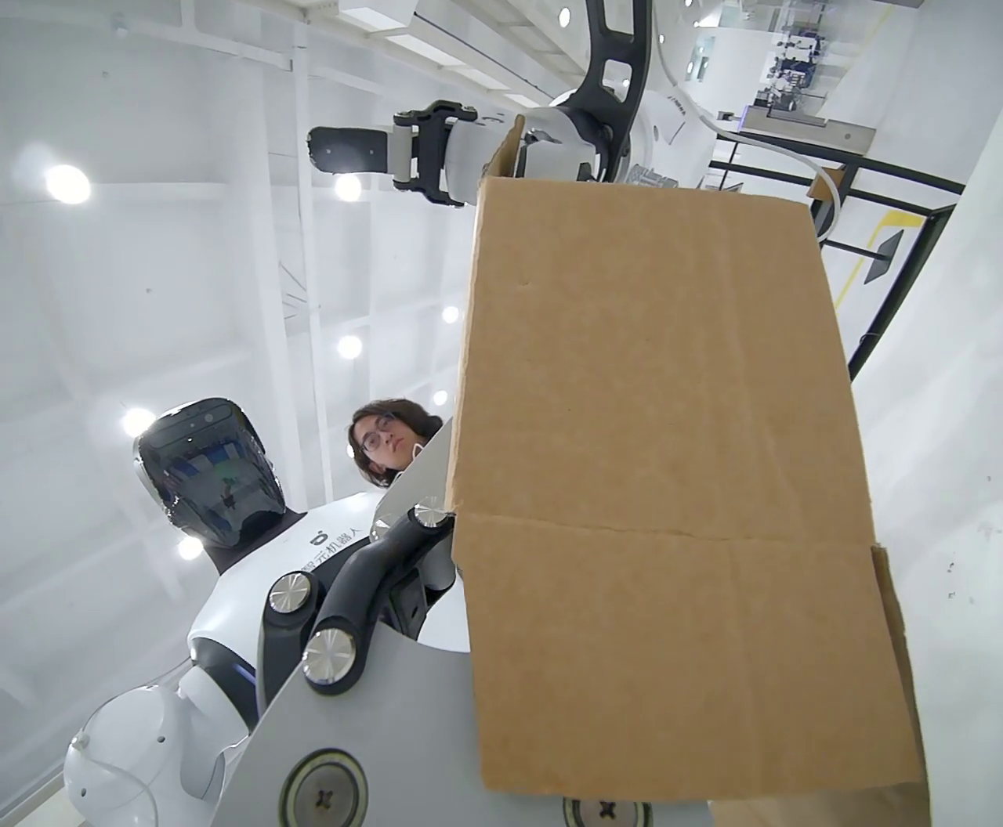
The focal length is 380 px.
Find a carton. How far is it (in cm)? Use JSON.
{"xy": [663, 541], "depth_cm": 5.6}
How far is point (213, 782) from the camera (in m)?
0.331
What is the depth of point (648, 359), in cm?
6.7
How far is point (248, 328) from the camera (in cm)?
312.9
